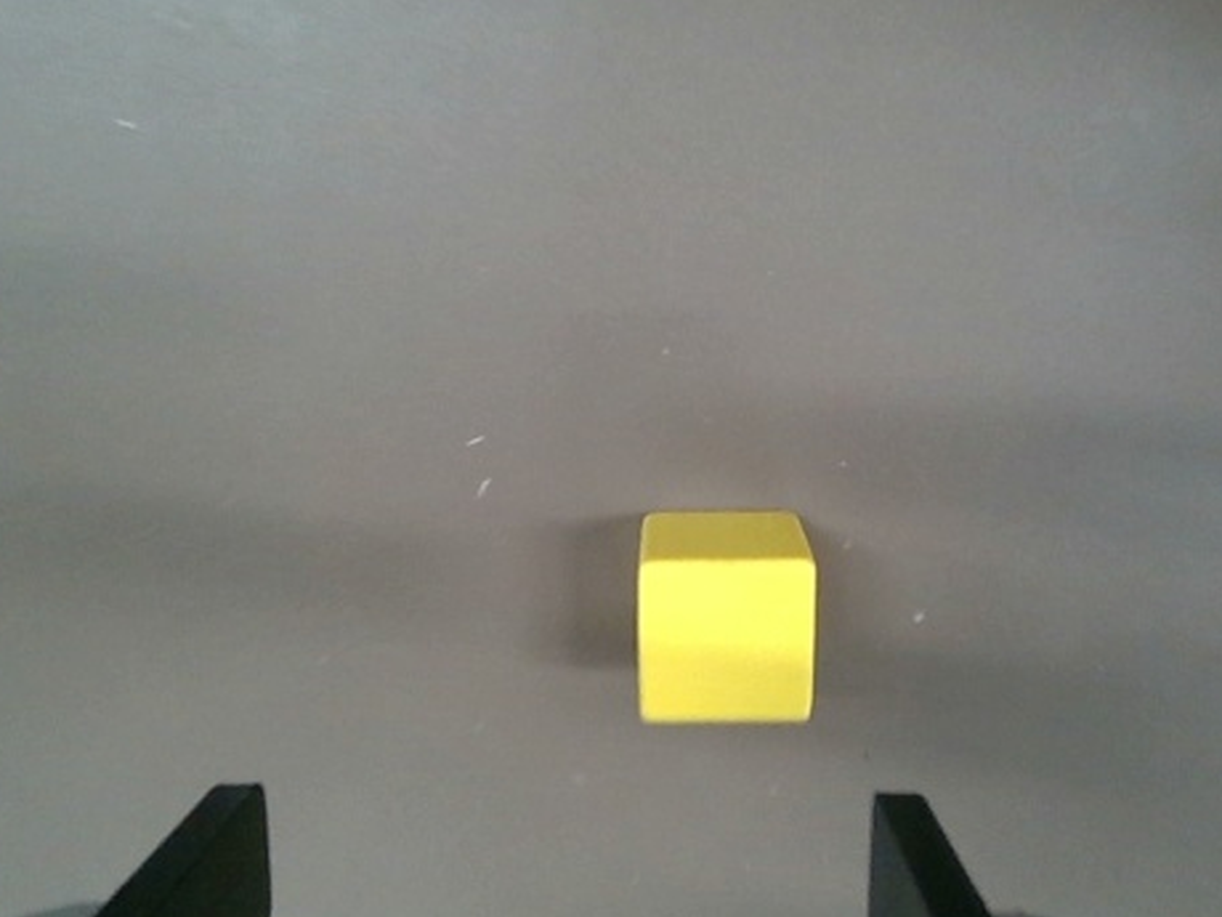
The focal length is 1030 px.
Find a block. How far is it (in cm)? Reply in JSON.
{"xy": [726, 617], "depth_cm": 28.8}
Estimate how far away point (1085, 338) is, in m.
0.317
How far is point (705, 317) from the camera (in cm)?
31.8
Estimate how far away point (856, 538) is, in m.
0.334
